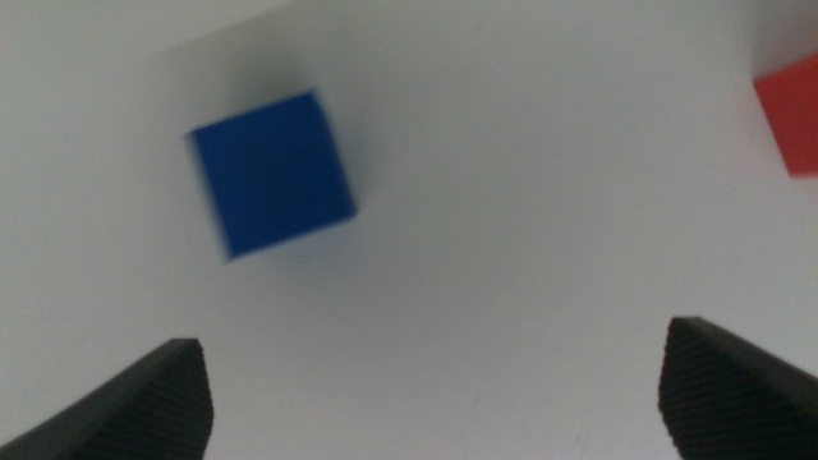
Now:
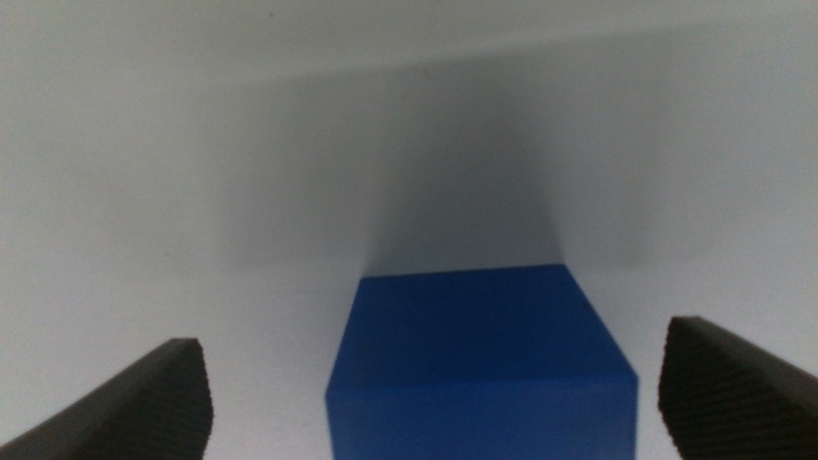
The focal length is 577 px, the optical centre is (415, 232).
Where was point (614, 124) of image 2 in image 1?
[340, 42]
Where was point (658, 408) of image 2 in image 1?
on the gripper
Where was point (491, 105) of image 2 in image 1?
[273, 47]
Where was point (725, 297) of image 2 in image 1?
[435, 123]
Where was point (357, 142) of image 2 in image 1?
[206, 84]
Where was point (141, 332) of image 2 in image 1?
[103, 233]
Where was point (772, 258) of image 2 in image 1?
[452, 95]
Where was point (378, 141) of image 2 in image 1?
[218, 80]
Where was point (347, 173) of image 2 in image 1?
[205, 103]
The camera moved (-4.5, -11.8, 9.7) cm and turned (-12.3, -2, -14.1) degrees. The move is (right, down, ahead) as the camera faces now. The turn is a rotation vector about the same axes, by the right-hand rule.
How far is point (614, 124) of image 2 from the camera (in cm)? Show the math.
Match in image 1: (340, 42)
Lens distortion: small
Without the rotation = (340, 42) rotated by (12.3, 2, 14.1) degrees = (423, -118)
Disparity in y = -118 - 124 = -242 px
Pixels from centre = -118 - 232 = -350 px
Depth = (focal length × move down - pixels from centre × move ahead) / disparity = (577 × (-11.8) - (-350) × 9.7) / (-242) = (-6808.6 - (-3395)) / (-242) = -3413.6 / (-242) = 14.1 cm
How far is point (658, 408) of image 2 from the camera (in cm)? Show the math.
Match in image 1: it moves with the camera, so can't triangulate
Estimated depth ≈ 9.8 cm
